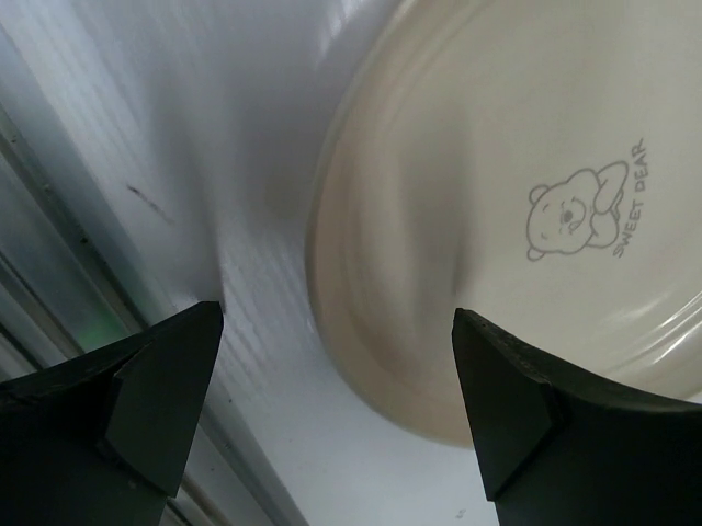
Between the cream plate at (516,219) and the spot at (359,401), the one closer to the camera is the cream plate at (516,219).
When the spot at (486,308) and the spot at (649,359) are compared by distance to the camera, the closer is the spot at (486,308).
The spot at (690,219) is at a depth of 161 mm.
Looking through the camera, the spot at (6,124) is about 116 mm away.
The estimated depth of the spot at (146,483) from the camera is 99 mm.
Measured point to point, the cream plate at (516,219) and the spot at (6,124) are 156 mm apart.
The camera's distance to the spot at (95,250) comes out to 137 mm.
